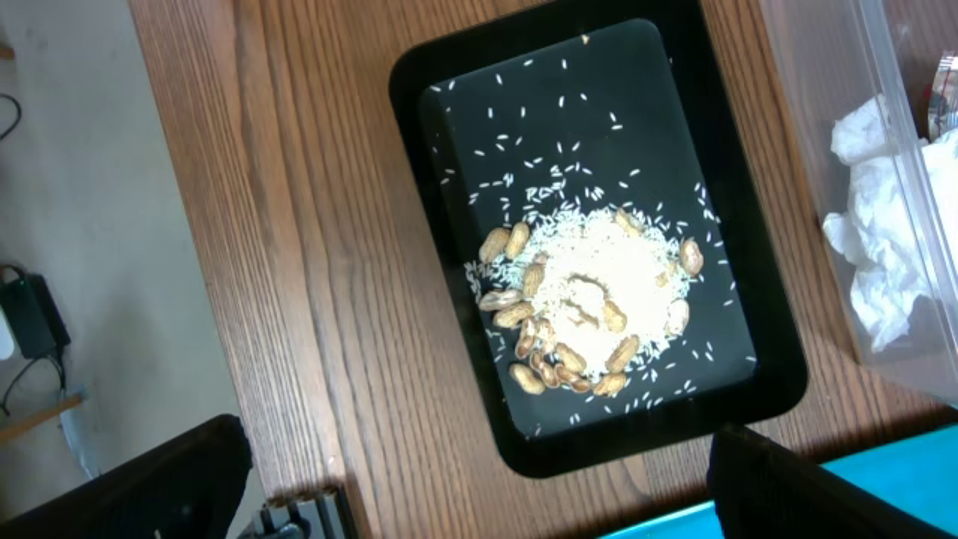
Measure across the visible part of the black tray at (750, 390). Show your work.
Physical size ≈ 19.4 cm
Edges: (445, 275), (751, 182)
Size in pixels = √((751 - 445)² + (275 - 182)²) = 320 px
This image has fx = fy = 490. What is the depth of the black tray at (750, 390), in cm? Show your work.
Depth = focal length · physical size / size in pixels = 490 · 19.4 / 320 = 29.7 cm
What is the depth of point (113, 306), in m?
1.18
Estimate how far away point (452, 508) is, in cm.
33.6
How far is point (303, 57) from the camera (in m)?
0.33
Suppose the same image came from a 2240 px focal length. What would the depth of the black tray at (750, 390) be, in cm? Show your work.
Depth = focal length · physical size / size in pixels = 2240 · 19.4 / 320 = 135.8 cm
